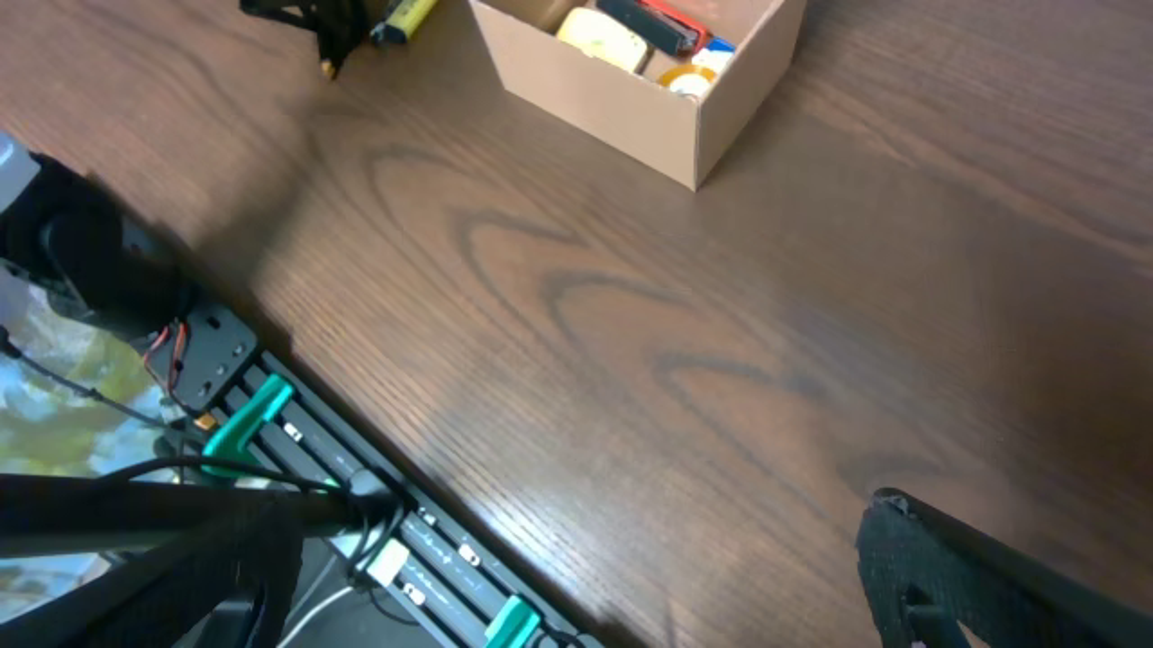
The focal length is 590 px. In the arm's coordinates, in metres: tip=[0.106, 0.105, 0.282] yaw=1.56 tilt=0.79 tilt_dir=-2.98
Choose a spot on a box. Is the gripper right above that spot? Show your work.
Box: at (674, 128)
Spot straight below the gripper: (652, 534)
Gap right in the picture ~ 0.027 m
Gap up in the picture ~ 0.257 m
Picture right, in the arm's axes = (cos(yaw), sin(yaw)) = (cos(1.56), sin(1.56)) = (0.011, 1.000)
Picture up, in the arm's axes = (-sin(yaw), cos(yaw)) = (-1.000, 0.011)
Move = gap right * picture right + gap up * picture up = 0.027 * (0.011, 1.000) + 0.257 * (-1.000, 0.011) = (-0.257, 0.030) m
Target = tip + move = (0.106, 0.105) + (-0.257, 0.030) = (-0.151, 0.135) m
Length of the move = sqrt((-0.257)**2 + 0.030**2) = 0.259 m
Lined up (within 0.02 m)? 0.259 >= 0.02, so no
